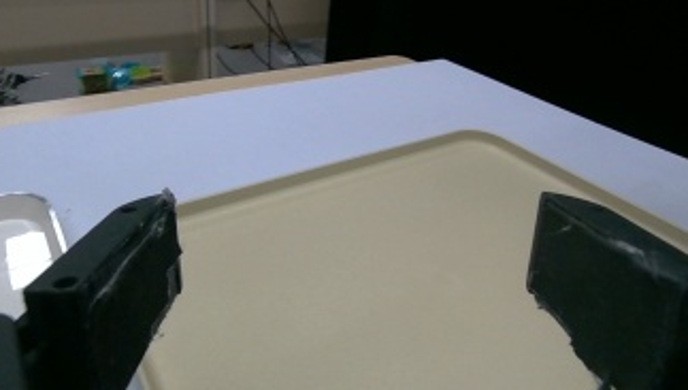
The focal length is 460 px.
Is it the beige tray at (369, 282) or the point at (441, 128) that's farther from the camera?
the point at (441, 128)
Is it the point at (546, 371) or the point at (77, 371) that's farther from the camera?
the point at (546, 371)
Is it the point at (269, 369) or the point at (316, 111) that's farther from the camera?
the point at (316, 111)
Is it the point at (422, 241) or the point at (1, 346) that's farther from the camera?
the point at (422, 241)
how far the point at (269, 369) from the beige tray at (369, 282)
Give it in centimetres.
9.1 cm
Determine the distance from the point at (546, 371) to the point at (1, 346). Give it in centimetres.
26.9 cm
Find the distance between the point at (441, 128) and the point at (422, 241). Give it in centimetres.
22.1 cm
